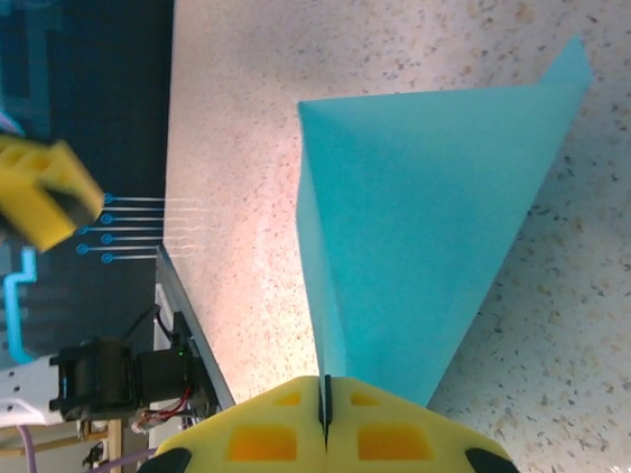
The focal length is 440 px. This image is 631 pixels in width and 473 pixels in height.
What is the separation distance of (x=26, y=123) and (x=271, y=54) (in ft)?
1.717

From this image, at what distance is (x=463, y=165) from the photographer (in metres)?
0.132

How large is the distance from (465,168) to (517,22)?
0.056 meters

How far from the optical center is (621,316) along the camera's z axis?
11.7cm

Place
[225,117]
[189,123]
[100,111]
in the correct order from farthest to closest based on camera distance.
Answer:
[100,111] → [189,123] → [225,117]

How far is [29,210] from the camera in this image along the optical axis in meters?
0.198

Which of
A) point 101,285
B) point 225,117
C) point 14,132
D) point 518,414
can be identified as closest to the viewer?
point 518,414

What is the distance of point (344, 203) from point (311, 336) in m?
0.162

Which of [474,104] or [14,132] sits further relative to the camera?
[14,132]

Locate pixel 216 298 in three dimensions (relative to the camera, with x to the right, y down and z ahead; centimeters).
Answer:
(-10.6, 6.7, 47.2)

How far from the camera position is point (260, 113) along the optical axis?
34.9 cm

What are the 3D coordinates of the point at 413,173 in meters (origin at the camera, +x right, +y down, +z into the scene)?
(0.030, -0.019, 0.133)

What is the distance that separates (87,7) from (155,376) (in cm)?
53.9

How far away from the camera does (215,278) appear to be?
471 millimetres

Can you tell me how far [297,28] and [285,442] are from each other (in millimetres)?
278

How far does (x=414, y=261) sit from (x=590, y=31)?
0.274 feet

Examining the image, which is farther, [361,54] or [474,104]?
[361,54]

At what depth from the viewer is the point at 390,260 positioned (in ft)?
0.466

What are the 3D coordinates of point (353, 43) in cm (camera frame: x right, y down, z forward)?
(2.0, -10.2, 23.0)

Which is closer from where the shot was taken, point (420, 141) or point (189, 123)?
point (420, 141)

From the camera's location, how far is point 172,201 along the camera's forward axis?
679 mm

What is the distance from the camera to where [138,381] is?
0.506 m

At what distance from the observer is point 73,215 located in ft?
0.634
